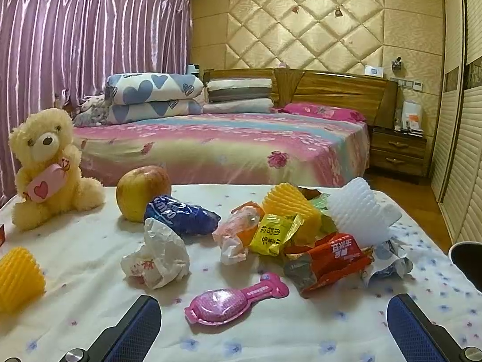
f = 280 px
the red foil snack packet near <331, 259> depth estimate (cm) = 25.9
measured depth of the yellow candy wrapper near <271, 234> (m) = 0.305
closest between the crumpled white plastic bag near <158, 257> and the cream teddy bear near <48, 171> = crumpled white plastic bag
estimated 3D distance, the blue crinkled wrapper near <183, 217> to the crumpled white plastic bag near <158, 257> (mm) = 101
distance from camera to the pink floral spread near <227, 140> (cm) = 90.0
